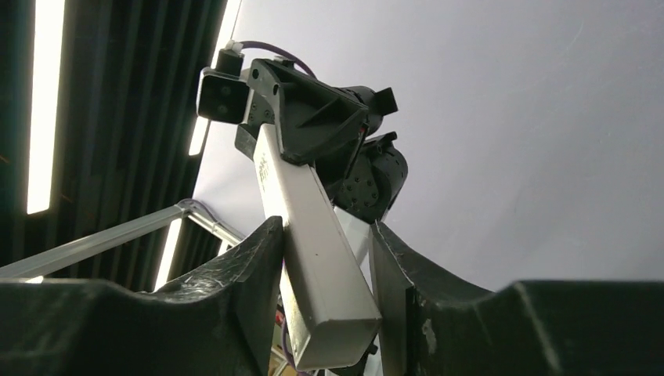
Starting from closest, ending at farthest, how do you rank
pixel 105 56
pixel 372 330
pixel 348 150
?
pixel 372 330 → pixel 348 150 → pixel 105 56

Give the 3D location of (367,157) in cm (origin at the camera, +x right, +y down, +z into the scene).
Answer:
(3.4, -3.1, 33.9)

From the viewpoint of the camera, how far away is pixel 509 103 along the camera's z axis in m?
0.61

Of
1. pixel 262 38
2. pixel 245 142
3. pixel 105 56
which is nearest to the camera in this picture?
pixel 245 142

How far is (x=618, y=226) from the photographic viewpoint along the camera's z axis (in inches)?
23.27

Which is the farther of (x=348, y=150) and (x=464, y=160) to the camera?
(x=464, y=160)

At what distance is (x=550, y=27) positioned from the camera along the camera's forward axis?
55.7cm

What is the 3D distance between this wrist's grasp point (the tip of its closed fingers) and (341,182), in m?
0.12

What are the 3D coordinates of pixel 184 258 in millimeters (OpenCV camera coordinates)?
(-1359, 631, 3062)

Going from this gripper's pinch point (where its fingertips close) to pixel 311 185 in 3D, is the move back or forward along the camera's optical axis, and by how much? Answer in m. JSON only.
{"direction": "forward", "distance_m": 0.021}

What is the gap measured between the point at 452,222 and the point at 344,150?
20.33 inches

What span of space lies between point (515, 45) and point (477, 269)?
0.43 metres

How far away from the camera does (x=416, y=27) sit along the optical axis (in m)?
0.64

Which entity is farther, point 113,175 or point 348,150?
point 113,175

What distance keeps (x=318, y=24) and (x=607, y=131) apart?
570 millimetres

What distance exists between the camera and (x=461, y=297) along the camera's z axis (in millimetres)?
41

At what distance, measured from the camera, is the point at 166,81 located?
2.12 meters

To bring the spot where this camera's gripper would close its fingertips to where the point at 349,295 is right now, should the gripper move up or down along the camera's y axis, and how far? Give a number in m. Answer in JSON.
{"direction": "down", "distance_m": 0.019}

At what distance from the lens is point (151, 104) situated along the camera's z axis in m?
2.10

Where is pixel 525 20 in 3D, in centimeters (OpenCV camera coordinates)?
(32.5, -28.6, 56.8)

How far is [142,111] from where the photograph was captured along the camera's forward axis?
6.793ft

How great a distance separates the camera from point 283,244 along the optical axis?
11.8cm

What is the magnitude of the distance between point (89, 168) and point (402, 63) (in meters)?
2.02

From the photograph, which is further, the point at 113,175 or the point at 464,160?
the point at 113,175

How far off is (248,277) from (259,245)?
0.085ft

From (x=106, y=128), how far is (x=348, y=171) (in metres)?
2.15

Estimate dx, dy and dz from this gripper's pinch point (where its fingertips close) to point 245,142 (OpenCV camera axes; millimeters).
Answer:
(-71, -56, 134)
